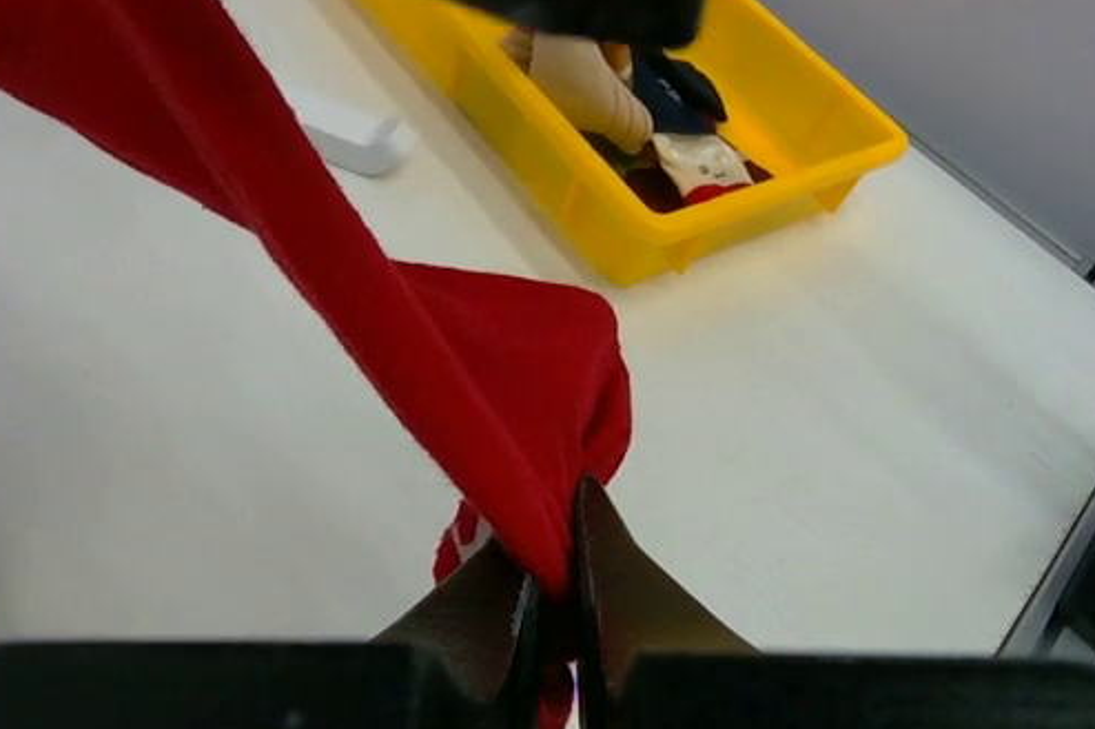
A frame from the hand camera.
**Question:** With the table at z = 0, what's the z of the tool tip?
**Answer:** About 205 millimeters.

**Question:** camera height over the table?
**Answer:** About 330 millimeters.

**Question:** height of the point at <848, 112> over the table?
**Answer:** About 51 millimeters.

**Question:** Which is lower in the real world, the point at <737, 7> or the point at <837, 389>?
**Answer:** The point at <837, 389>.

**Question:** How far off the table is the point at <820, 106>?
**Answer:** About 41 millimeters.

